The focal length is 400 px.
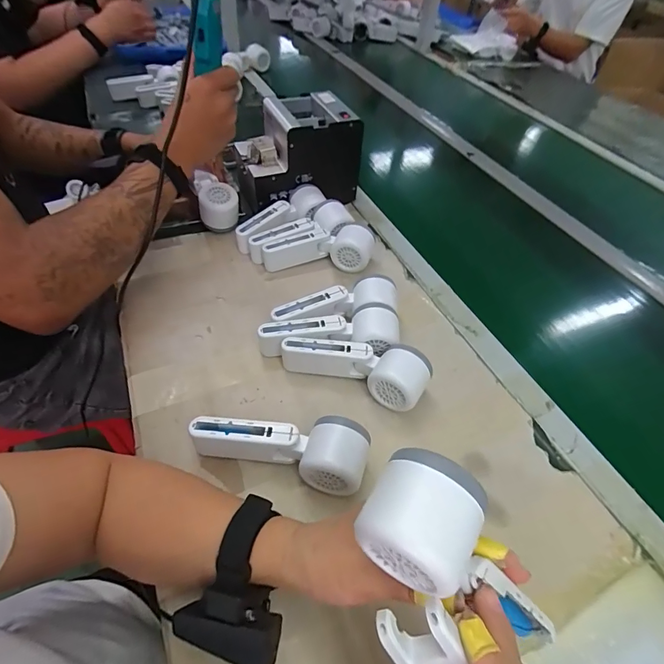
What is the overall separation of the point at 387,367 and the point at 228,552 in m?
0.234

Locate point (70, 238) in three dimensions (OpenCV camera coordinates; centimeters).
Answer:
(-26.1, -9.4, 39.7)

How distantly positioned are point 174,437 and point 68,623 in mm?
170

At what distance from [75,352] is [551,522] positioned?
667mm

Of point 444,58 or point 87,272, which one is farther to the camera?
point 444,58

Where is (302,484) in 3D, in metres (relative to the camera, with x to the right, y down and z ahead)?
(-0.029, 0.149, 0.386)

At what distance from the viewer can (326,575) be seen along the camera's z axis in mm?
249

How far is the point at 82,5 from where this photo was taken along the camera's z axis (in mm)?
1005

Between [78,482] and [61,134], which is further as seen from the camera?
[61,134]

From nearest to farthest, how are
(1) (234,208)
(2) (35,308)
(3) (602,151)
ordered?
(2) (35,308) < (1) (234,208) < (3) (602,151)

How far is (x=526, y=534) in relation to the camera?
37.2 centimetres

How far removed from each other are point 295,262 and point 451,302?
0.233m

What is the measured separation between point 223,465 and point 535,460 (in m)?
0.323

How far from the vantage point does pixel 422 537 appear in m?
0.195

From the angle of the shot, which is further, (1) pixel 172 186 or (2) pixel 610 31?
(2) pixel 610 31

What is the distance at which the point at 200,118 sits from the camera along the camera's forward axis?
0.489 meters

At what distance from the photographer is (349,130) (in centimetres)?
59.4

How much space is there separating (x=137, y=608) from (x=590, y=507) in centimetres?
46.1

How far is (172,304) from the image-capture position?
52.0cm

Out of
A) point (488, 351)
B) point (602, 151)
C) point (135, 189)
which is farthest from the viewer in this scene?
point (602, 151)

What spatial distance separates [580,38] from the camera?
1.332 m

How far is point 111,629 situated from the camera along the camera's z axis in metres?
0.354

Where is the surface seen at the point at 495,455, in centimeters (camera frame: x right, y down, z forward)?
(17.4, 13.2, 42.4)
